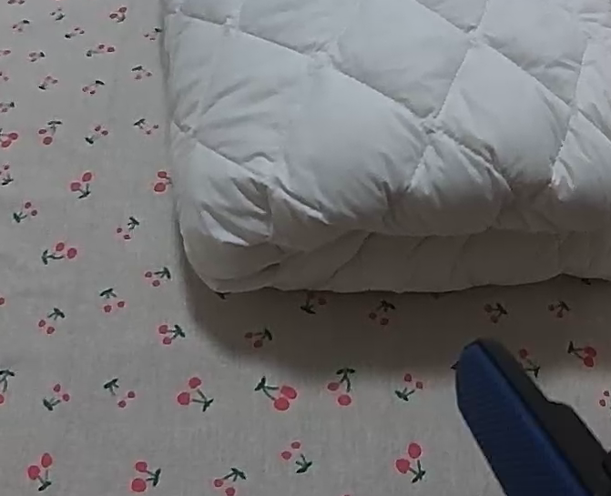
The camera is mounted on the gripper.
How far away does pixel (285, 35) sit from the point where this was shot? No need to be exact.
roughly 198 millimeters

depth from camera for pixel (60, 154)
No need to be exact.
roughly 276 millimeters

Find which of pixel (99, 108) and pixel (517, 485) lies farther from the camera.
pixel (99, 108)

